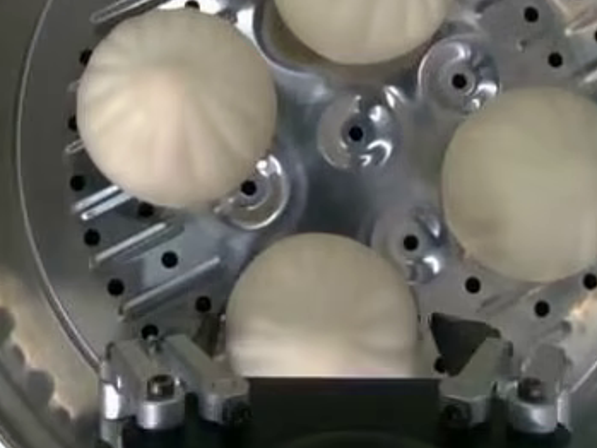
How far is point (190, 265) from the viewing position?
0.784ft

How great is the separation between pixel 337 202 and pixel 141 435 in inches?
5.05

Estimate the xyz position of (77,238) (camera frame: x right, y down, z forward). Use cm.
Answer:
(-9.3, 0.6, 23.5)

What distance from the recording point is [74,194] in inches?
9.30

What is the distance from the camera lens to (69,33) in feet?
0.773

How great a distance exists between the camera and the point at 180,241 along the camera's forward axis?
239 millimetres

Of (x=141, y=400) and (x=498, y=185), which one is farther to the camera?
(x=498, y=185)

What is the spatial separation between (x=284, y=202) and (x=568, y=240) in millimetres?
111

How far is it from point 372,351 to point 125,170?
118 millimetres

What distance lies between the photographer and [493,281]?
248 mm

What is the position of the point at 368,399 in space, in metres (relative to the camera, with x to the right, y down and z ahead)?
(0.019, 0.048, 0.157)

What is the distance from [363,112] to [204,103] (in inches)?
3.09

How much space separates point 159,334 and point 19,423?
0.072 meters

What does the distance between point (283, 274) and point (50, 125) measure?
0.117 m

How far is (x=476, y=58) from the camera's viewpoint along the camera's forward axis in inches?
9.47

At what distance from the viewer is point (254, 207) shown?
0.239 meters

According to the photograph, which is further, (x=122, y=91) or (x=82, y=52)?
(x=82, y=52)

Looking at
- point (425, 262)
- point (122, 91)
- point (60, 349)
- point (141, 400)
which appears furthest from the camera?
point (425, 262)

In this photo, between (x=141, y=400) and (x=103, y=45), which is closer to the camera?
(x=141, y=400)

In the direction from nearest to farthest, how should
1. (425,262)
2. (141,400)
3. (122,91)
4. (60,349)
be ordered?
(141,400), (122,91), (60,349), (425,262)

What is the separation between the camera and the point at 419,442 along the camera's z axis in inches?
5.54

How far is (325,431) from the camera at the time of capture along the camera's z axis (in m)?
0.145

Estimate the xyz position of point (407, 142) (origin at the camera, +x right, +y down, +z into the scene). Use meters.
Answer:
(0.048, -0.035, 0.242)
